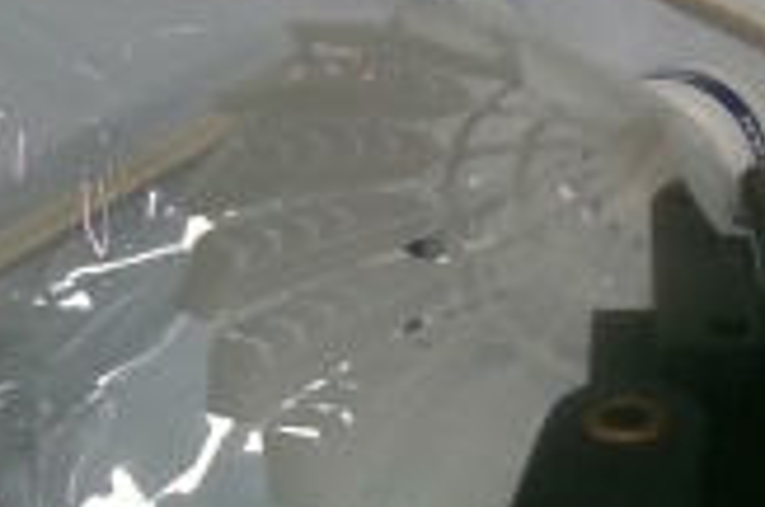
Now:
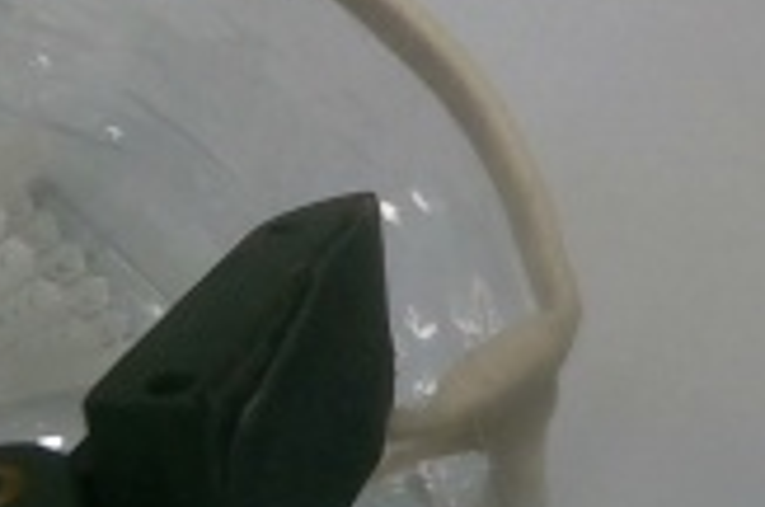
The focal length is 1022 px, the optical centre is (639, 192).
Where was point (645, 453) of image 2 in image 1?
out of view
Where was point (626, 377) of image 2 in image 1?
out of view
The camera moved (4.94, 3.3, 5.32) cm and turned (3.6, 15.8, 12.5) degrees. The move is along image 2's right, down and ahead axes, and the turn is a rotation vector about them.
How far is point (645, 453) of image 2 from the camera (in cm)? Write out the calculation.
In image 1: out of view, so can't triangulate
Estimated depth ≈ 34.0 cm
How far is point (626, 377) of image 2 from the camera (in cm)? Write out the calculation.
In image 1: out of view, so can't triangulate
Estimated depth ≈ 34.9 cm
